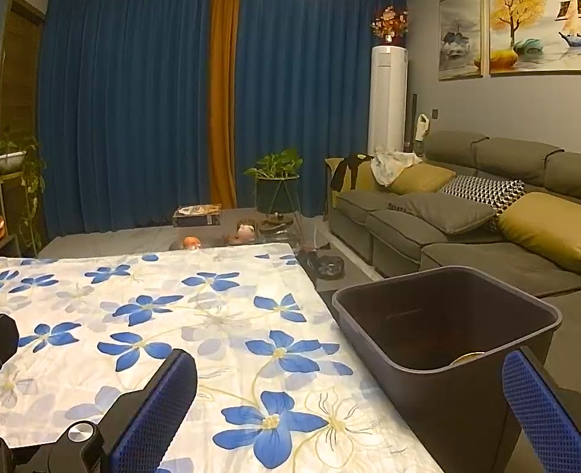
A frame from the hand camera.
Give the depth of the grey sofa at [562, 189] relative to the camera.
Answer:
Roughly 1.60 m from the viewpoint.
Give the depth of the spot at pixel [482, 1] relative to the camera.
Answer:
Roughly 2.21 m from the viewpoint.
Give the depth of the spot at pixel [71, 16] relative to the camera.
Answer:
Roughly 2.66 m from the viewpoint.
Give the depth of the spot at pixel [247, 316] relative to the camera.
Answer:
Roughly 0.53 m from the viewpoint.
Give the depth of the spot at pixel [485, 157] relative to the camera.
Answer:
Roughly 2.21 m from the viewpoint.
Give the depth of the spot at pixel [573, 341] relative to the camera.
Answer:
Roughly 0.78 m from the viewpoint.
